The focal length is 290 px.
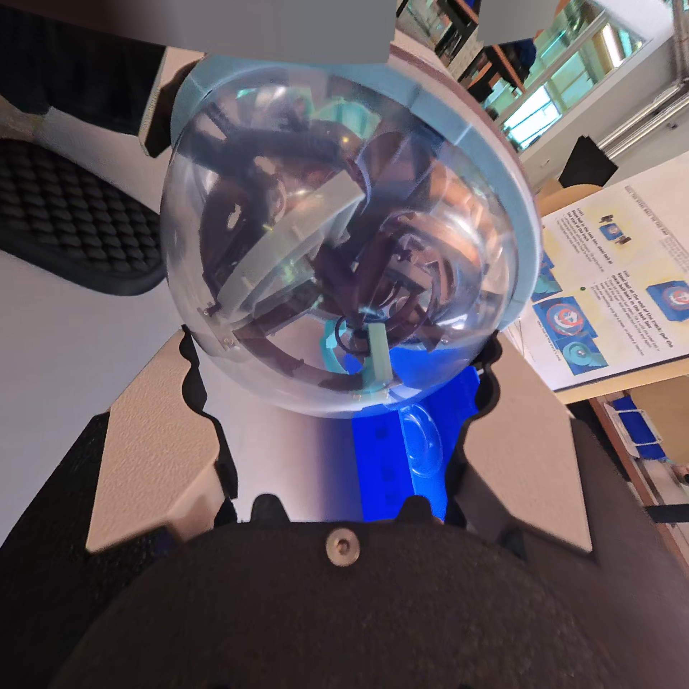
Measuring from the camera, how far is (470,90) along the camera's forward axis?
281.1 centimetres

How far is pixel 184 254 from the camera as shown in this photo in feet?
0.32

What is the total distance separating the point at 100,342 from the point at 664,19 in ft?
19.78

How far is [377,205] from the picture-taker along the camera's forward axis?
85 mm

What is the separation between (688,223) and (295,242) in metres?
0.62

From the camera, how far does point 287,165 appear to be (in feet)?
0.27

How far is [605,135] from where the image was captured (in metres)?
4.04

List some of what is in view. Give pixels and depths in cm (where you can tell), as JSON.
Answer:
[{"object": "black mesh chair seat", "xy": [74, 223]}, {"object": "instruction sheet", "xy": [611, 283], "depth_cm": 43.7}, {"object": "blue-grey equator ring", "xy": [520, 238]}, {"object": "white table", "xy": [67, 335], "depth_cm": 25.8}, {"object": "blue bin", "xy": [388, 458], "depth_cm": 32.9}]

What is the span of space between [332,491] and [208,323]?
30.4 cm

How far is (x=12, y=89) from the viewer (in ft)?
0.77

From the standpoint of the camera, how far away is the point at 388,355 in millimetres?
101

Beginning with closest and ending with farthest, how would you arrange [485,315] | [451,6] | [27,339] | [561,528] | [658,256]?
1. [561,528]
2. [485,315]
3. [27,339]
4. [658,256]
5. [451,6]

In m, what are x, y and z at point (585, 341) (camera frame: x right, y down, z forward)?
(0.363, -0.004, 0.435)

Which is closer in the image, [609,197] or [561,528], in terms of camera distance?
[561,528]

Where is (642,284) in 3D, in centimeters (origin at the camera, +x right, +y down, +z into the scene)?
(43.3, -8.7, 41.9)

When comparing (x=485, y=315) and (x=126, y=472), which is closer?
(x=126, y=472)

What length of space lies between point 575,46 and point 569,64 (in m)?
0.35

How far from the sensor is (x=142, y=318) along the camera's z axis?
30.2 cm
